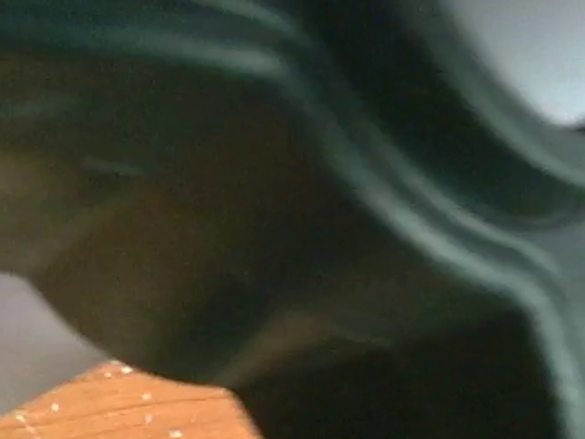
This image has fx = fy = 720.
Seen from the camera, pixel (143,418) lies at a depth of 270mm.
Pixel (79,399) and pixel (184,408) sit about 43mm from each other.
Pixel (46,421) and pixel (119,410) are 28mm apart.
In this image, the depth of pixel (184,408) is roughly 282mm.
